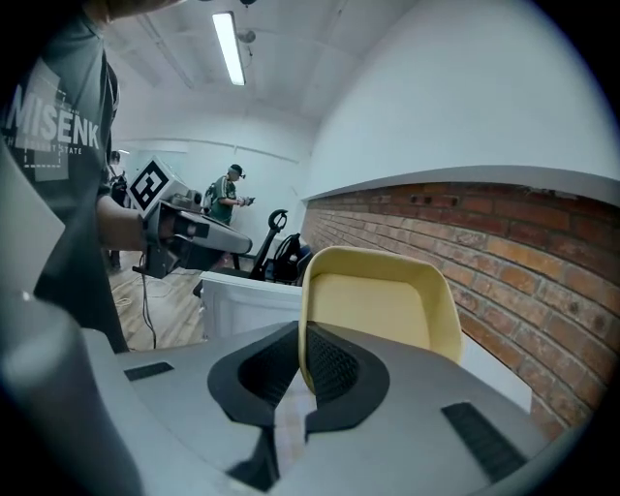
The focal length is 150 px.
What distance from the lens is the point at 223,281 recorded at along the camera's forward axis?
0.244 m

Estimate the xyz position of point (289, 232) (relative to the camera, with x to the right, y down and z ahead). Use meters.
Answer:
(-0.359, -0.315, 2.811)

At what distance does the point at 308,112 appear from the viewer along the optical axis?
7.164ft

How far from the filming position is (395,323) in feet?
0.450

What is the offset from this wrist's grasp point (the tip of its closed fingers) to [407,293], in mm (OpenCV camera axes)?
(124, 0, 42)

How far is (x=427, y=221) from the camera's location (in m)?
0.485

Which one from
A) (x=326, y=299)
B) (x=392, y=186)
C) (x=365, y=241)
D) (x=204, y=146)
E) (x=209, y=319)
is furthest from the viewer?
(x=204, y=146)

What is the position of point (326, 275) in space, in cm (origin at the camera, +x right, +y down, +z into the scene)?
(2.0, 2.8, 14.9)

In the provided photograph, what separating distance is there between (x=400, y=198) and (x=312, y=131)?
277.1 centimetres

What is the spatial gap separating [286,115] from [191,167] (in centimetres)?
206.6

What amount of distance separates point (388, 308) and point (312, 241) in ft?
5.960

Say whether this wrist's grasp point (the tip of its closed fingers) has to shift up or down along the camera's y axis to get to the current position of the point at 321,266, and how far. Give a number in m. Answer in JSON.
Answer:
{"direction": "up", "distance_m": 0.035}

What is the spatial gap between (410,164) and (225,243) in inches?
24.85

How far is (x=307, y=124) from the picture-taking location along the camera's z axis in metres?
2.389

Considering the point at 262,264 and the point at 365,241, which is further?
the point at 262,264

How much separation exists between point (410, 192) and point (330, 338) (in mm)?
757

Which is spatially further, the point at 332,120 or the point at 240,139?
the point at 240,139

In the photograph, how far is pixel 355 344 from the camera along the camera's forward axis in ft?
0.244

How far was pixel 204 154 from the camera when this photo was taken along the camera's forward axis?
212.1cm

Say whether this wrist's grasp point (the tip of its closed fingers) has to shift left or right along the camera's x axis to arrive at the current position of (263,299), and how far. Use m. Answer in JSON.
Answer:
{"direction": "left", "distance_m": 0.079}

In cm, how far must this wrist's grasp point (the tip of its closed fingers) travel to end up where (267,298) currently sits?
18.3

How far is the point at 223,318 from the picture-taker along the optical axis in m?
0.270

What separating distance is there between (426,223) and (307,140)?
9.379 ft

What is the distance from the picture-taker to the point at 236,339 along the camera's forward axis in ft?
0.243

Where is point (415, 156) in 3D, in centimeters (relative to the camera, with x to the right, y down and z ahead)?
(39.2, -33.5, 41.0)

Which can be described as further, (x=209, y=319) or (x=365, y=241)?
(x=365, y=241)

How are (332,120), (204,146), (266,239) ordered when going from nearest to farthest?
1. (266,239)
2. (332,120)
3. (204,146)
